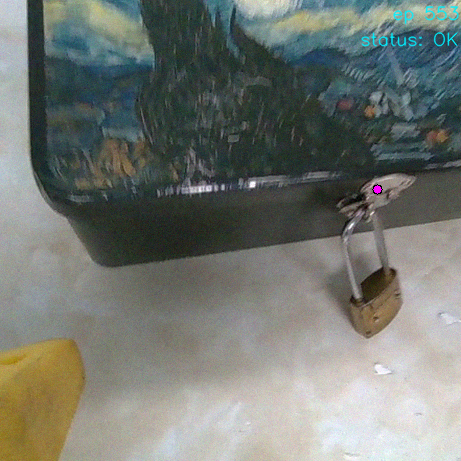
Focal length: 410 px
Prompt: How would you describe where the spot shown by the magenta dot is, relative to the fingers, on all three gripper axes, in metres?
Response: 0.036 to the right, then 0.009 up, then 0.081 forward

